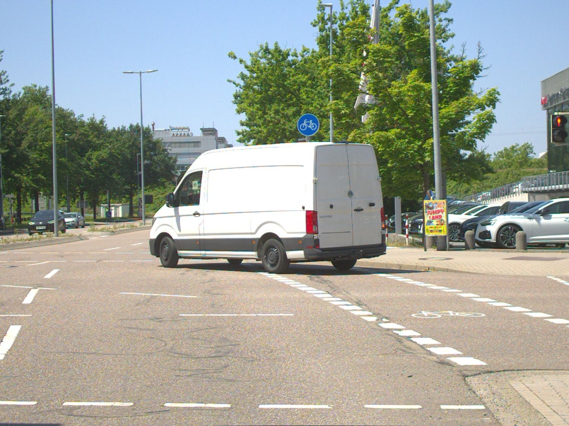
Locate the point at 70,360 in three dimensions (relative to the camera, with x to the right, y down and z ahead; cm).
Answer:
(-193, 132, 1103)

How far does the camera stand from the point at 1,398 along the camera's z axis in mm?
8937

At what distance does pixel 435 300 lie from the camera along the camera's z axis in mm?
16619

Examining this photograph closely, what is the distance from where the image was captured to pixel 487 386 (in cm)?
948

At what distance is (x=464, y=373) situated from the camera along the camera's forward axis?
395 inches

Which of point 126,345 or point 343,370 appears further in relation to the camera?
point 126,345

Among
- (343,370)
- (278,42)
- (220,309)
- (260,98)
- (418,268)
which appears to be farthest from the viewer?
(260,98)

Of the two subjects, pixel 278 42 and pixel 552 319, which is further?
pixel 278 42

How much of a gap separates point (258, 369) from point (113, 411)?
231cm

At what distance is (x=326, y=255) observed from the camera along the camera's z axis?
22.7m

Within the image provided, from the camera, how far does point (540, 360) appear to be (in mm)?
10876

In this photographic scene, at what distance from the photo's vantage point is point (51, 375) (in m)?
10.2

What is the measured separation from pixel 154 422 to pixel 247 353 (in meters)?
3.49

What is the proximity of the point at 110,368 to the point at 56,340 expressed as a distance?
2.05m

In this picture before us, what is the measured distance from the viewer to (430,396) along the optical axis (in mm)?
9080

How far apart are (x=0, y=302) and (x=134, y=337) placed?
16.1 ft

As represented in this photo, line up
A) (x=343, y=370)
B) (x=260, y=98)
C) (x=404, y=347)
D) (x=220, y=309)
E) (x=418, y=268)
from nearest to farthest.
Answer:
(x=343, y=370), (x=404, y=347), (x=220, y=309), (x=418, y=268), (x=260, y=98)

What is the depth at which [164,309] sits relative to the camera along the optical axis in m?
15.9

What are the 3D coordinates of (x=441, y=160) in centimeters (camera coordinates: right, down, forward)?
(416, -139, 3218)

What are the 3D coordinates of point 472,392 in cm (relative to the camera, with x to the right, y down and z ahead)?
(142, 135, 920)

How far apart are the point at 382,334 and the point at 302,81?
52752 mm

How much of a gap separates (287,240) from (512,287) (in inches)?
224

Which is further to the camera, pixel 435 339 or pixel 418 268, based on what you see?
pixel 418 268
